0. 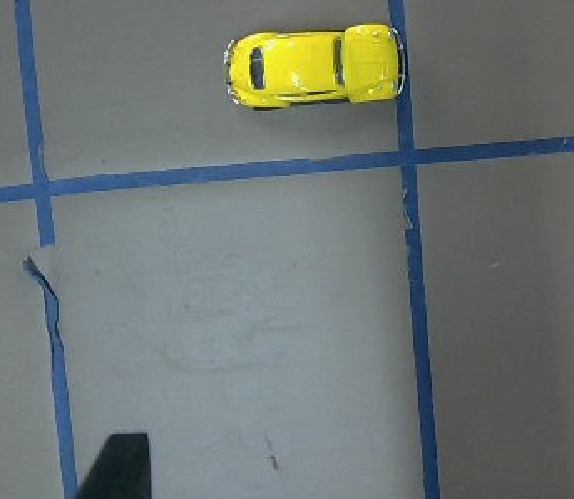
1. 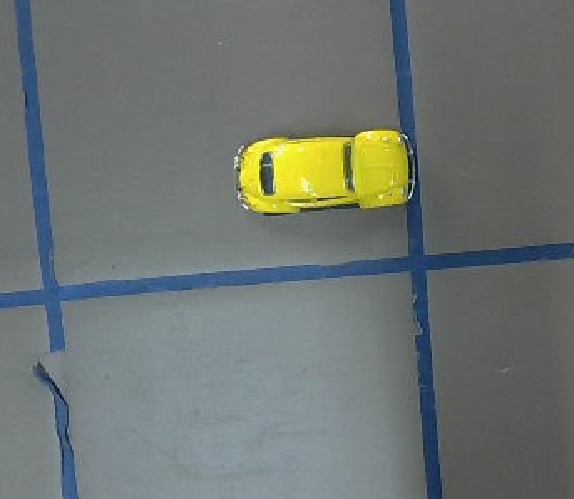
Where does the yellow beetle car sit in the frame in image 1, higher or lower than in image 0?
lower
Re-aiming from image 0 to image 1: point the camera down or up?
up
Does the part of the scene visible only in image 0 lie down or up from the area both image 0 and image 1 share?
down
